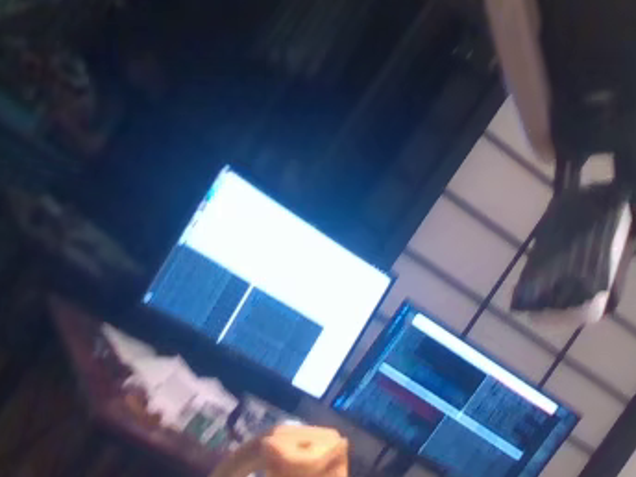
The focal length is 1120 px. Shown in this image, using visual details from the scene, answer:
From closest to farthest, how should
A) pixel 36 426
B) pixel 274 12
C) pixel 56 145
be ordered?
1. pixel 36 426
2. pixel 56 145
3. pixel 274 12

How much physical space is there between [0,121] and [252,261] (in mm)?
696

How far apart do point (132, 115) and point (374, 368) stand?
869mm

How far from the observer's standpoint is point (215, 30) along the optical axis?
2917 mm

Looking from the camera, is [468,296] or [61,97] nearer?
[61,97]

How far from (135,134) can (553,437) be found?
4.291 feet

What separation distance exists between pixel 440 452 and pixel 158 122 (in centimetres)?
109.0

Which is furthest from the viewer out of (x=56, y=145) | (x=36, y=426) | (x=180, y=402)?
(x=56, y=145)

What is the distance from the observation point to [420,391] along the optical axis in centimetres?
277.9

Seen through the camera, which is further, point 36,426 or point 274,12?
point 274,12

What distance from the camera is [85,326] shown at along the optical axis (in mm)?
2170

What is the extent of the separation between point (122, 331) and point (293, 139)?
93.2 cm

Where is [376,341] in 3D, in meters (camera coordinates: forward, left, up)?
(2.787, -0.145, -0.255)

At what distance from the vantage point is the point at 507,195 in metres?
3.258

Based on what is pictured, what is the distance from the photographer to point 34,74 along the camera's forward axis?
2.679 m

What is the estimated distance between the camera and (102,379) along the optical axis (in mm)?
1925

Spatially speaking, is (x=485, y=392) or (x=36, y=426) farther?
(x=485, y=392)

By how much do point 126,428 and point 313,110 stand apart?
1.438m

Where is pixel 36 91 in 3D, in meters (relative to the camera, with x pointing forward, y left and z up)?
(2.680, 0.665, 0.346)

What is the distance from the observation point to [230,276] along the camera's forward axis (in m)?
2.419

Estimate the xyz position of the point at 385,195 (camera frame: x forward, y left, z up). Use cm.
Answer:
(312.6, -18.8, 12.1)

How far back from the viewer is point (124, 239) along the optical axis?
2.804m

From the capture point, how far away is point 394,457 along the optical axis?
2798 mm
